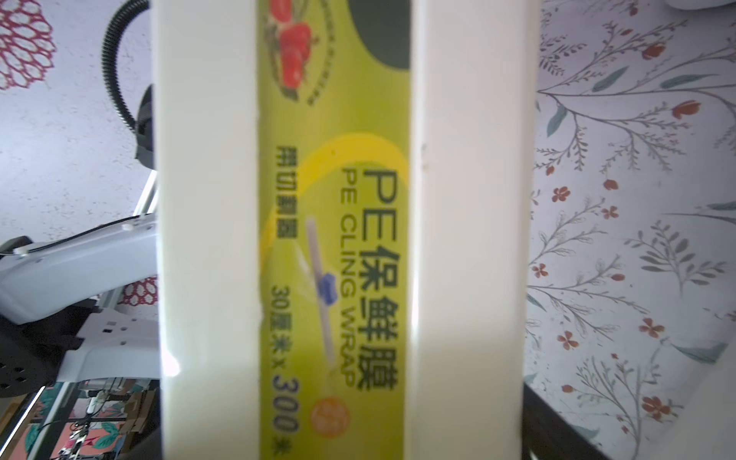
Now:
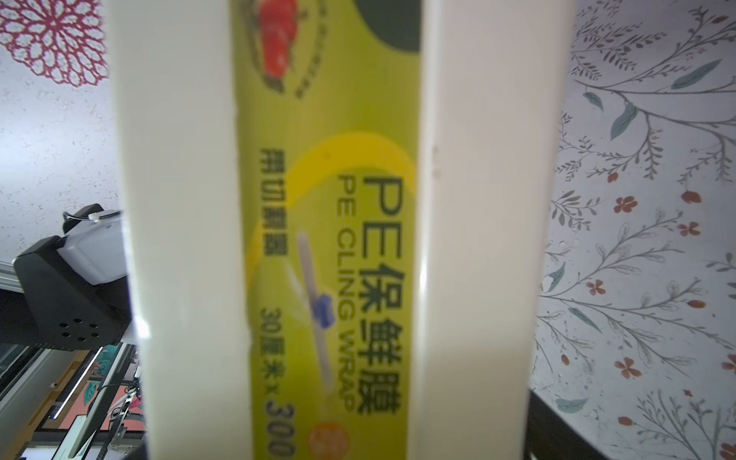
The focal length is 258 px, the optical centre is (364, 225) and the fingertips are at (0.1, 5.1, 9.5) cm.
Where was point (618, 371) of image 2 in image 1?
[561, 344]
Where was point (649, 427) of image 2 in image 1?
[586, 391]
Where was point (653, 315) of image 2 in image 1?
[586, 291]
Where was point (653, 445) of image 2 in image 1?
[590, 406]
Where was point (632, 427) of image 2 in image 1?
[573, 393]
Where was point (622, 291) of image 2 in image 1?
[561, 272]
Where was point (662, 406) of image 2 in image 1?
[595, 371]
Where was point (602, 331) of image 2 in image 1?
[546, 309]
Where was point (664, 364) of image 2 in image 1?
[596, 333]
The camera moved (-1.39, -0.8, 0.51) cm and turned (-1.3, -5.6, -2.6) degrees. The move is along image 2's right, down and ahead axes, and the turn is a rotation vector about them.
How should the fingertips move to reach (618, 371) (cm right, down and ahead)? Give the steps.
Match in image 1: (561, 344)
Lens distortion: small
Corrected for the turn = (561, 344) rotated by (1.3, 5.6, 2.6) degrees = (596, 357)
Parallax in x = 596 - 618 = -22 px
Pixels from centre = 596 - 364 = 232 px
Depth = (focal length * move right - pixels from centre * move ahead) / parallax = (258 * (-1.39) - 232 * 0.51) / (-22) = (-358.62 - 118.32) / (-22) = -476.94 / (-22) = 21.7 cm
Right of the camera: about 21.5 cm
Down from the camera: about 11.5 cm
From the fingertips = (right, down, depth) - fingertips = (21.5, 11.5, 21.7) - (0.1, 5.1, 9.5) = (21.4, 6.4, 12.2) cm
Between the fingers? no
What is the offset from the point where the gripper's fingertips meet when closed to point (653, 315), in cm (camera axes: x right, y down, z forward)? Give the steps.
Match in image 1: (586, 291)
Lens distortion: small
Corrected for the turn = (586, 291) rotated by (1.3, 5.6, 2.6) degrees = (629, 302)
Parallax in x = 629 - 653 = -24 px
Pixels from centre = 629 - 364 = 265 px
Depth = (focal length * move right - pixels from centre * move ahead) / parallax = (258 * (-1.39) - 265 * 0.51) / (-24) = (-358.62 - 135.15) / (-24) = -493.77 / (-24) = 20.6 cm
Right of the camera: about 23.2 cm
Down from the camera: about 6.7 cm
From the fingertips = (right, down, depth) - fingertips = (23.2, 6.7, 20.6) - (0.1, 5.1, 9.5) = (23.1, 1.6, 11.1) cm
Between the fingers? no
